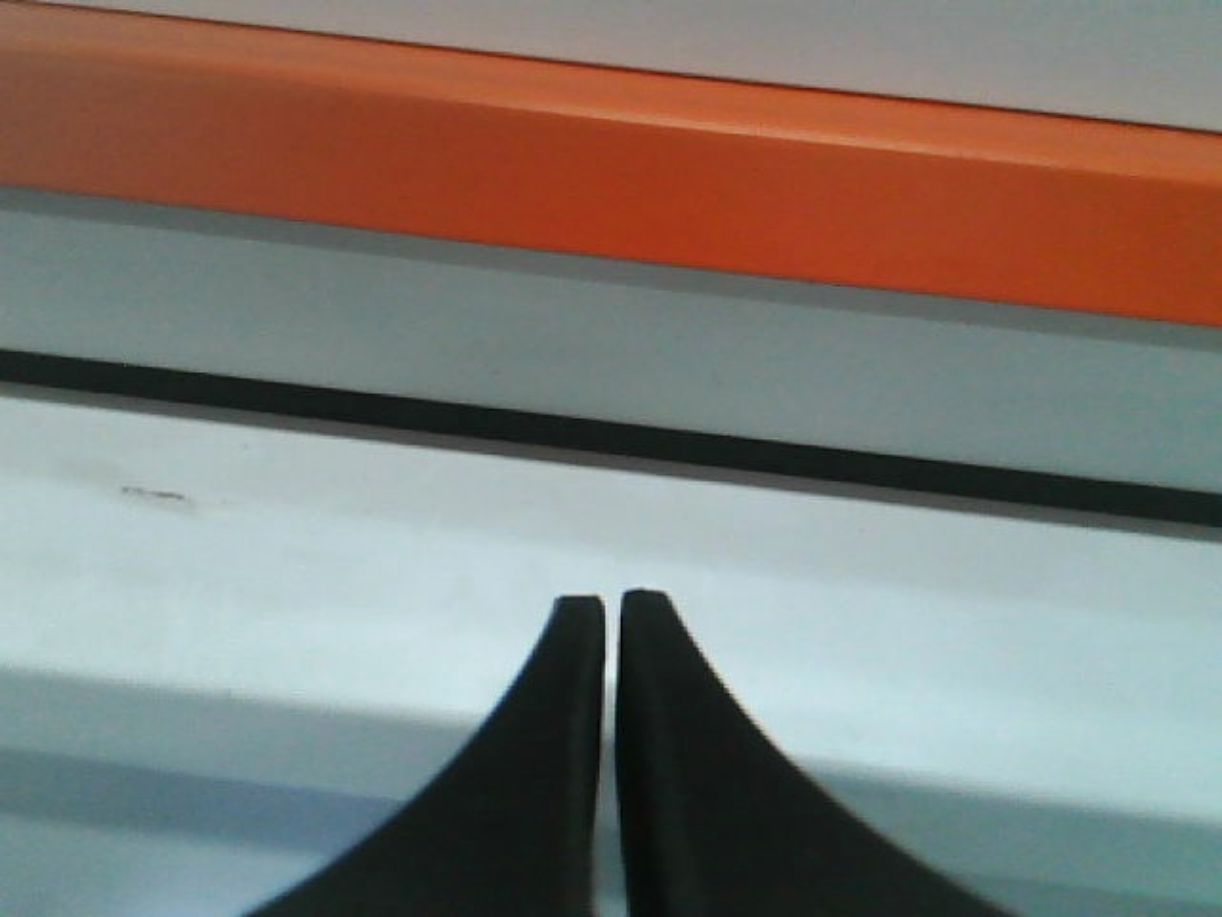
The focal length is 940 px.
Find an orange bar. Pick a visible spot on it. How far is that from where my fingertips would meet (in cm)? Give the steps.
Where the fingertips would meet: pixel (619, 663), depth ≈ 12.0 cm
Orange bar: pixel (350, 132), depth ≈ 14.0 cm
Forward = object depth − fingertip depth = 14.0 − 12.0 = 2.0 cm
Right of the fingertips ≈ -4.0 cm
Down from the fingertips ≈ -7.4 cm
Total distance = √(forward² + right² + down²) = √(2.0² + (-4.0)² + (-7.4)²) = 8.6 cm
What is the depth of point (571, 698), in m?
0.089
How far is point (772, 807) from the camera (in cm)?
7.2
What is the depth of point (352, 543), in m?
0.165
